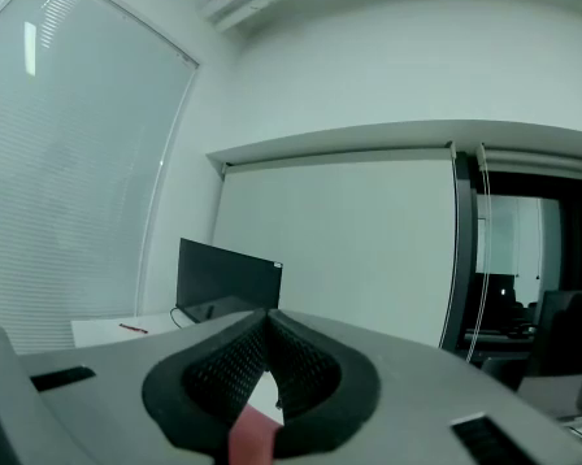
Operator: Depth reading at the spot at pixel (120, 116) in cm? Reply in plain English.
Robot: Somewhere near 69.8 cm.
Operator: Taking the spot at pixel (354, 274) as the closer one, how much farther is the spot at pixel (305, 169) in cm? Reply in plain English.
Robot: About 15.9 cm.
Operator: Less than 53 cm from the camera: is that where the spot at pixel (166, 117) is?
Robot: no
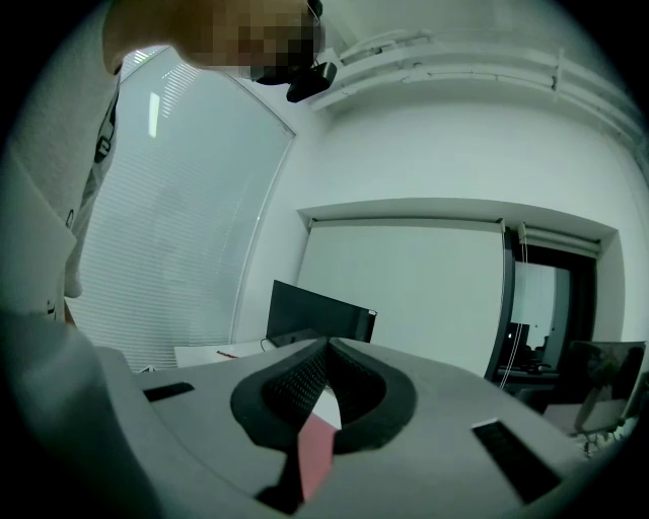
Operator: Depth reading at the spot at pixel (257, 294) in cm? Reply in plain English.
Robot: Somewhere near 103.2 cm.
Operator: Taking the spot at pixel (325, 300) as the closer one, how much farther is the spot at pixel (267, 304) in cm? Reply in plain English.
Robot: About 47.5 cm.
Operator: Less than 60 cm from the camera: is that where the spot at pixel (292, 282) is?
Robot: no
